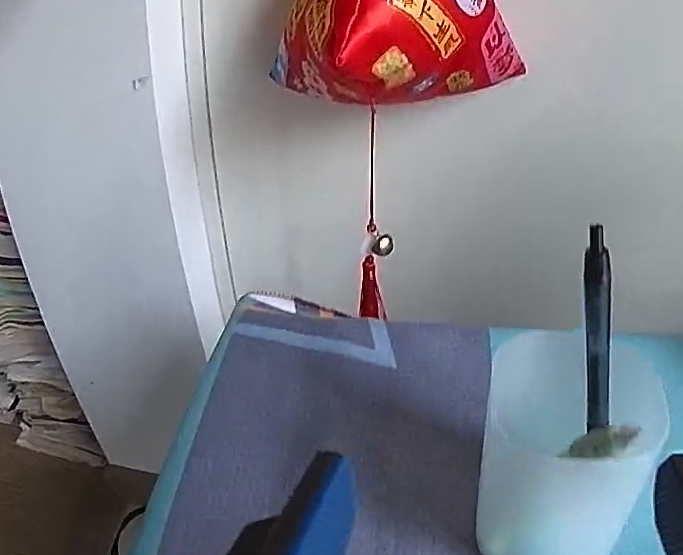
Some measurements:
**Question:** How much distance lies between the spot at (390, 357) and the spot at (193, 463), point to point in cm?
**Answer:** around 13.6 centimetres

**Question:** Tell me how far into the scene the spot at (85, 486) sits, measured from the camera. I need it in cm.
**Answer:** around 92.6 centimetres

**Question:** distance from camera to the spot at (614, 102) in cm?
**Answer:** around 48.1 centimetres

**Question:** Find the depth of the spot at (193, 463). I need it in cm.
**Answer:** around 31.2 centimetres

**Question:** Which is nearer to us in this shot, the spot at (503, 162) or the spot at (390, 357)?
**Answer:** the spot at (390, 357)

